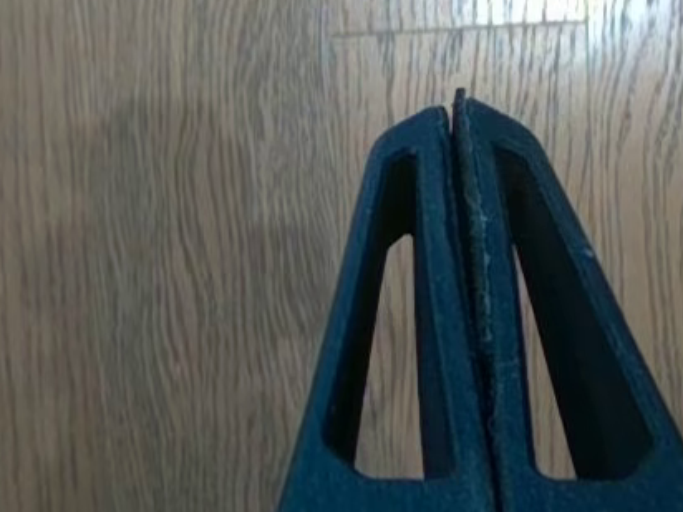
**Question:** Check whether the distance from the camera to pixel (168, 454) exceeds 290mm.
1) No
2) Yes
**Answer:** 2

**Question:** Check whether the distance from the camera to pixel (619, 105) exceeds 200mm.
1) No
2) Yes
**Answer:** 2

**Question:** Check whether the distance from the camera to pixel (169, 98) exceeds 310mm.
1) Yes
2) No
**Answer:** 1

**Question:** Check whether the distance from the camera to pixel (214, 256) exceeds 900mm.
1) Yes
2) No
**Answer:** 2

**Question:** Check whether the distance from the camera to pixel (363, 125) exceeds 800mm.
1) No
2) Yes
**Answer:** 1

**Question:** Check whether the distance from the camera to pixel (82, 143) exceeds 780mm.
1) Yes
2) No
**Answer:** 2

